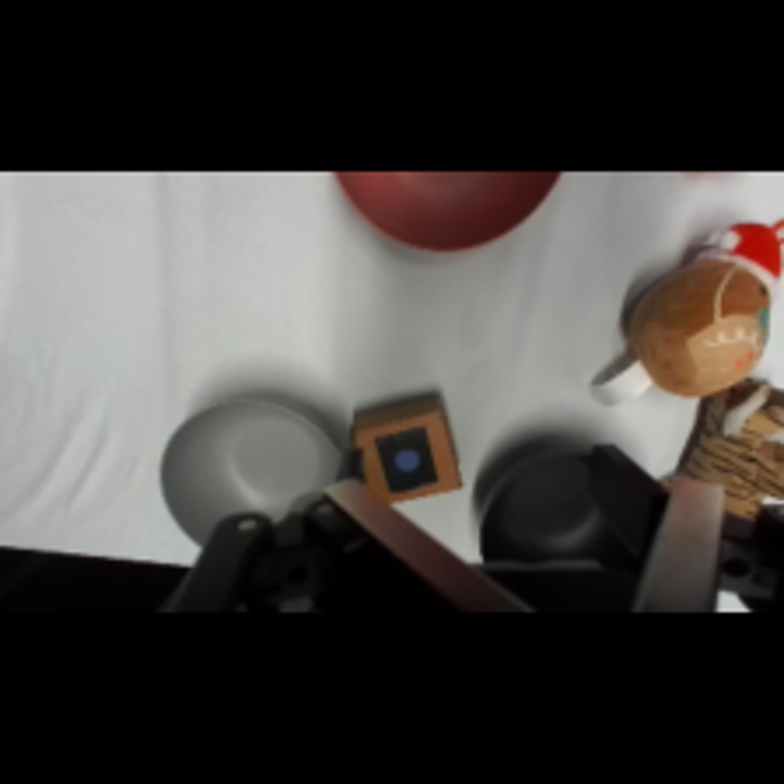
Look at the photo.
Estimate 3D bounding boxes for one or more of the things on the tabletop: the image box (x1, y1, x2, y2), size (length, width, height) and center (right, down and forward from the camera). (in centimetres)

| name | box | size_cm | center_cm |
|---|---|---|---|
| brown cardboard box | [354, 396, 462, 504] | [8.7, 8.6, 4.2] | [1.4, 5.4, 40.6] |

